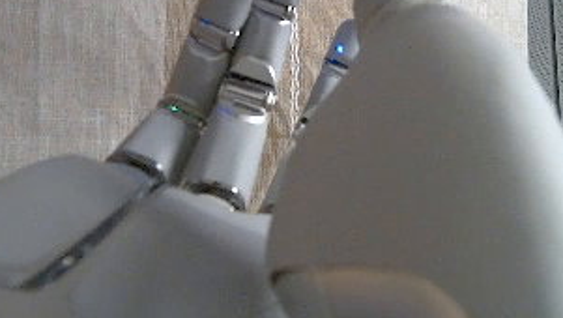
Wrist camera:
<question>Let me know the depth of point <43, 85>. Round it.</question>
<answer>50 centimeters.</answer>
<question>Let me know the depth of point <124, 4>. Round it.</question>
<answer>52 centimeters.</answer>
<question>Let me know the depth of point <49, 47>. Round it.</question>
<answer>50 centimeters.</answer>
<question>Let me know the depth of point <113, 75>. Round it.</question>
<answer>52 centimeters.</answer>
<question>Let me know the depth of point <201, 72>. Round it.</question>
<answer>12 centimeters.</answer>
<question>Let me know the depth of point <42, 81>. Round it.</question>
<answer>50 centimeters.</answer>
